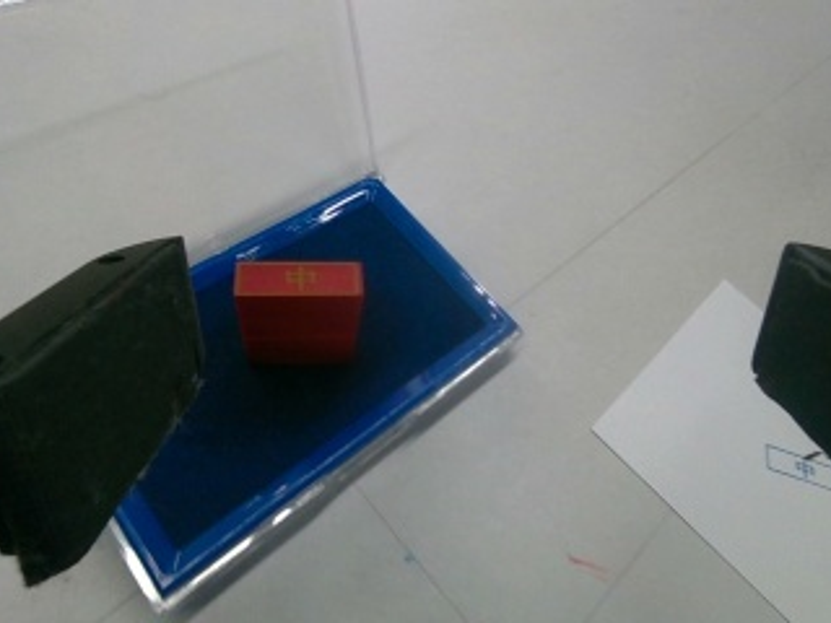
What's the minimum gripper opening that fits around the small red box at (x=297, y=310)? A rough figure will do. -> 3 centimetres
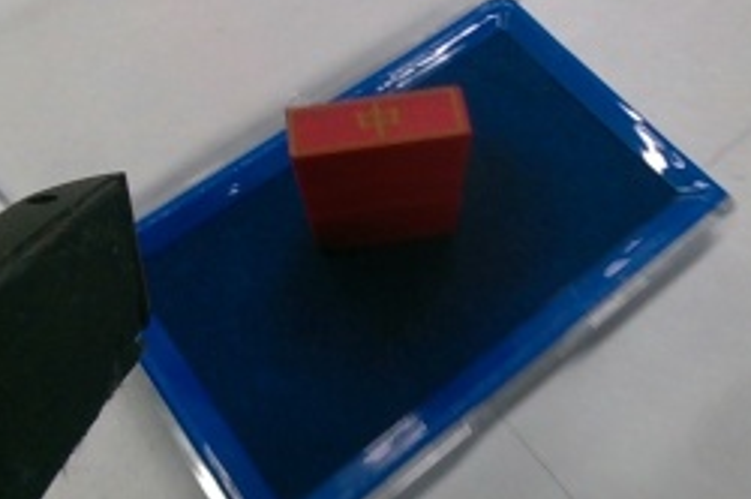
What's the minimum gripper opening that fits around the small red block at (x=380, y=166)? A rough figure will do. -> 3 centimetres
